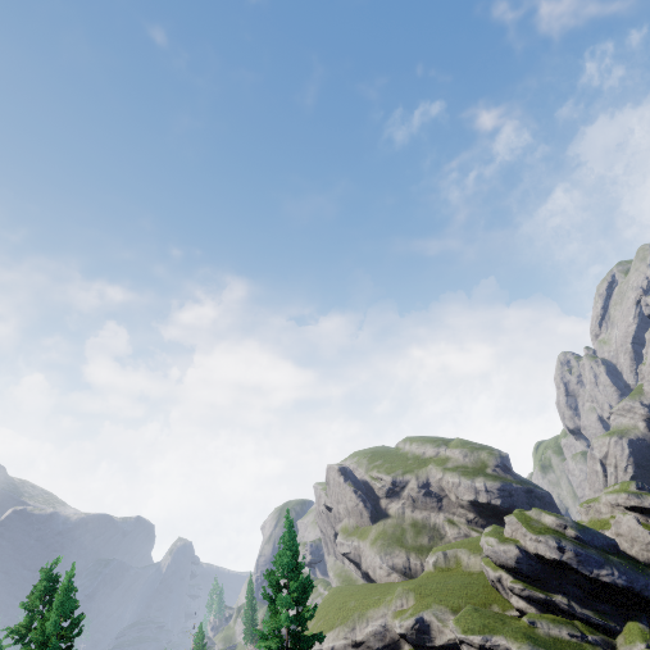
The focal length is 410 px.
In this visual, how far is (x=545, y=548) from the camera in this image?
45418 mm

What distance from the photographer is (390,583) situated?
210 ft

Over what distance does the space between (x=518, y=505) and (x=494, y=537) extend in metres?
22.7

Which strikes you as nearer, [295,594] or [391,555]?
[295,594]

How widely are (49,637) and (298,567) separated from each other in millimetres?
18524

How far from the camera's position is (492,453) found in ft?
257

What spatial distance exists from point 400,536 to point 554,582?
99.3 feet

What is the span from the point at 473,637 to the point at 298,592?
24.8 meters

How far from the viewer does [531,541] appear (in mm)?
46597

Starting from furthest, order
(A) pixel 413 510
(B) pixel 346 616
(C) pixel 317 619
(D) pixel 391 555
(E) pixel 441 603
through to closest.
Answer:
1. (A) pixel 413 510
2. (D) pixel 391 555
3. (C) pixel 317 619
4. (B) pixel 346 616
5. (E) pixel 441 603

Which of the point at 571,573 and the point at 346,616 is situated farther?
the point at 346,616

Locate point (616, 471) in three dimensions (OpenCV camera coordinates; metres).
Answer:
(56.22, 28.31, 81.30)

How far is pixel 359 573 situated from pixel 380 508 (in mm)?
13514

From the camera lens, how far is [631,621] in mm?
42374

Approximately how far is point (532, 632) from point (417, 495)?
35272mm

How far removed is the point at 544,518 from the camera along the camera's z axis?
49.0 meters

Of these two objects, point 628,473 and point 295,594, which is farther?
point 628,473

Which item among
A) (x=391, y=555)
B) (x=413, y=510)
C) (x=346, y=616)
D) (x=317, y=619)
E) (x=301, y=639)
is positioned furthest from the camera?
(x=413, y=510)

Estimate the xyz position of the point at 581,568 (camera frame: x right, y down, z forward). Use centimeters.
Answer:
(2631, 2502, 4368)

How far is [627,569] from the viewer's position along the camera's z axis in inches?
1706

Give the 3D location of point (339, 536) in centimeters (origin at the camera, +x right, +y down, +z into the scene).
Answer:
(274, 4106, 8181)

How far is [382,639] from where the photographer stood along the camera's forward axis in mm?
51832

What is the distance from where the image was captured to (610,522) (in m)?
54.7
